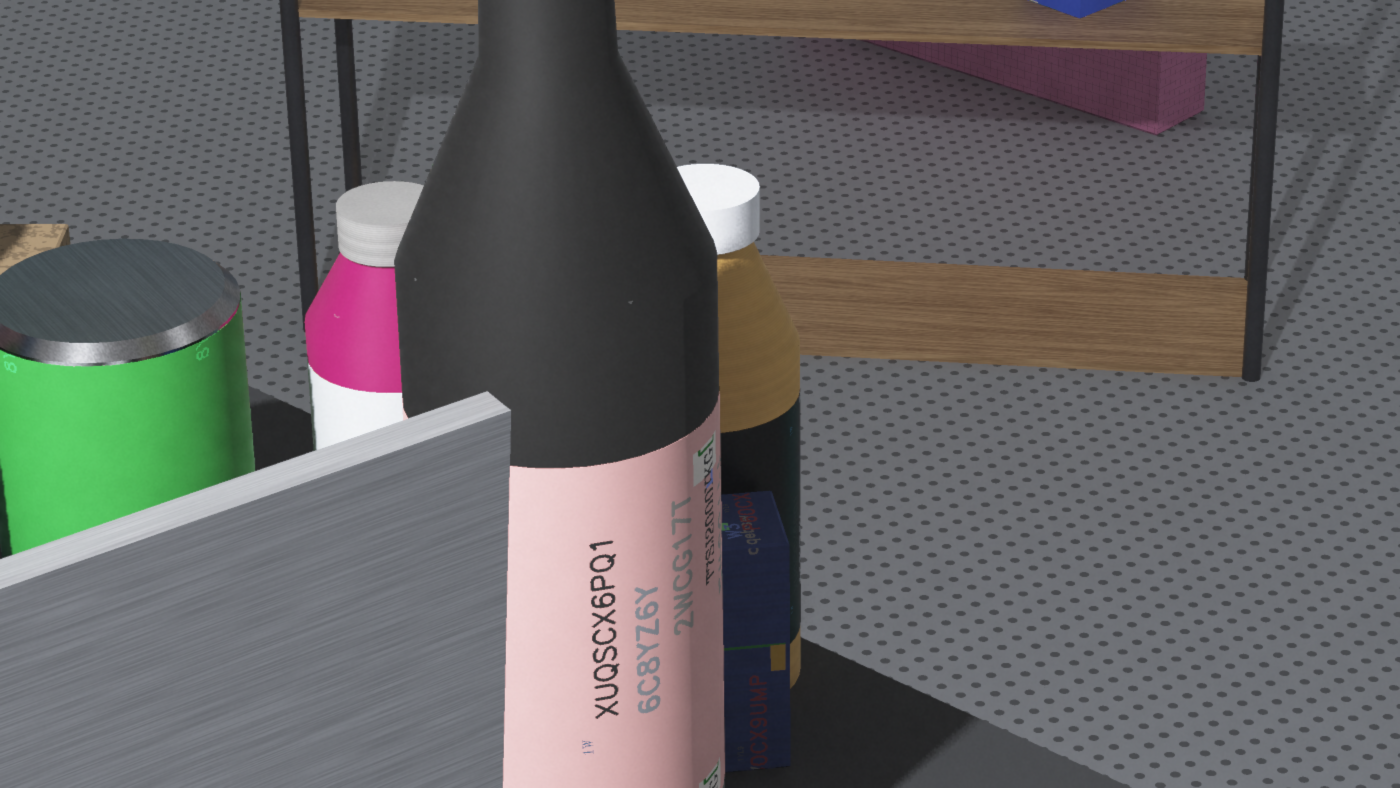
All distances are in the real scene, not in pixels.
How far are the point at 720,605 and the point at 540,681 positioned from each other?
53 millimetres

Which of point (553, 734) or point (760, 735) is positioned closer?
point (553, 734)

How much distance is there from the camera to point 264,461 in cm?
116.4

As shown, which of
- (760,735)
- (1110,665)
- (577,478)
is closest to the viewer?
(577,478)

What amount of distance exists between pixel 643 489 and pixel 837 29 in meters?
2.144

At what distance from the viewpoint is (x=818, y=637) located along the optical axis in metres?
2.711

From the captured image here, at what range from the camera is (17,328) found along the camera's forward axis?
3.295 feet

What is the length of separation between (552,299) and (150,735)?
0.555 feet

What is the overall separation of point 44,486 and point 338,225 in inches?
4.44

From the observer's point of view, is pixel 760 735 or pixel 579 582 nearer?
pixel 579 582

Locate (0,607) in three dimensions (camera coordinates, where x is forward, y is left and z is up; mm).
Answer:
(666, 127, -39)

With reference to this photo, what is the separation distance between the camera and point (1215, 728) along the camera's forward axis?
8.513 ft

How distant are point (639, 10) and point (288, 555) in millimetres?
2339

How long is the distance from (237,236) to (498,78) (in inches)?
99.84

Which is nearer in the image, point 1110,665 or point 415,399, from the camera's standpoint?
point 415,399

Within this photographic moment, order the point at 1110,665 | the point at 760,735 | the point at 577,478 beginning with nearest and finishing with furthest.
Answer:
the point at 577,478
the point at 760,735
the point at 1110,665

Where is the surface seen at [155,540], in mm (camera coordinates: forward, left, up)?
(681, 101, -27)

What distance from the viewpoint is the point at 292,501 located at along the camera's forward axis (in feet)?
2.289

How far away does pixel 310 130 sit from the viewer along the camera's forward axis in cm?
354.6

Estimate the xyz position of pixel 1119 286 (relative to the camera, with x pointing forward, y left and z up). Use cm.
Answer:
(320.5, -36.6, 9.4)

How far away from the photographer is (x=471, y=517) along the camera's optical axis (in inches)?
28.70

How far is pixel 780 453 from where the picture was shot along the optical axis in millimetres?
1001

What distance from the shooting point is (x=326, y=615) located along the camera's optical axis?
717 millimetres
